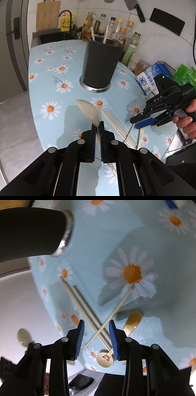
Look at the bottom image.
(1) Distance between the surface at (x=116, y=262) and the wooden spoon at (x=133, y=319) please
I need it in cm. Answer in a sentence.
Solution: The straight-line distance between the surface at (x=116, y=262) and the wooden spoon at (x=133, y=319) is 7.5 cm.
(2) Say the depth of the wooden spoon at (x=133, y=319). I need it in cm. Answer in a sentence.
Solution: The z-distance from the camera to the wooden spoon at (x=133, y=319) is 11.0 cm.
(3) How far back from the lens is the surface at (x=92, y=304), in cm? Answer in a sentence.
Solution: Looking through the camera, the surface at (x=92, y=304) is about 15.4 cm away.
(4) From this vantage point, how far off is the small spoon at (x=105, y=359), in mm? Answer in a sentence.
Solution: The depth of the small spoon at (x=105, y=359) is 176 mm.
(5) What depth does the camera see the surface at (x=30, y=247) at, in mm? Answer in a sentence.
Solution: The camera sees the surface at (x=30, y=247) at a depth of 105 mm.
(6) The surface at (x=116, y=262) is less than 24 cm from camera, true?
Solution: Yes.
